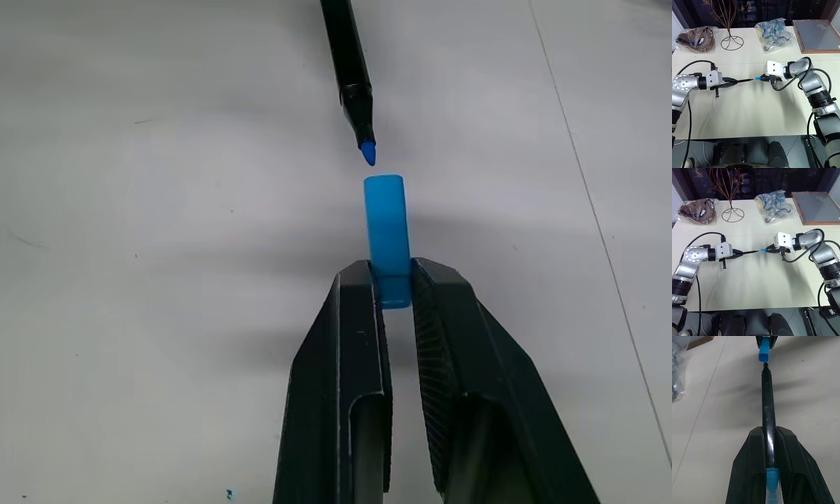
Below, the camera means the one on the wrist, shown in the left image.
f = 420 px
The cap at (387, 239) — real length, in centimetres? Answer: 3.2
